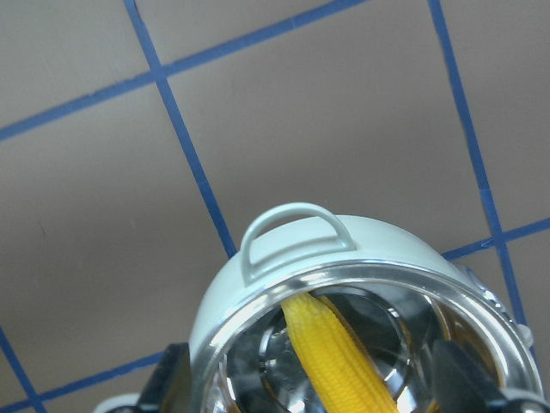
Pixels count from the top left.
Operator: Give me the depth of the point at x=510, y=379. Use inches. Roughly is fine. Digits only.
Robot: 10
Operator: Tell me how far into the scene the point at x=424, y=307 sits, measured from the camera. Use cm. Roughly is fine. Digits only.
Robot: 33
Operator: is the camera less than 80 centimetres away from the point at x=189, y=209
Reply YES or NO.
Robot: YES
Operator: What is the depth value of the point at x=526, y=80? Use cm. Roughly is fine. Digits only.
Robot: 35
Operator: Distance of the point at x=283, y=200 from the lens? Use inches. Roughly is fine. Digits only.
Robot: 14
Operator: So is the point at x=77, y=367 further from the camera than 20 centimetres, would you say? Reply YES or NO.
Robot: YES
